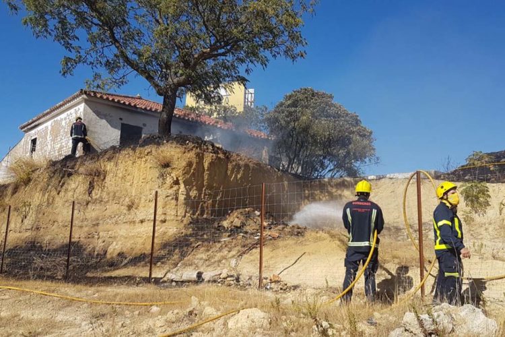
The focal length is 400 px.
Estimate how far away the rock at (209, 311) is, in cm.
552.7
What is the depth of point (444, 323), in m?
4.039
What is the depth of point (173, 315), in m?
5.520
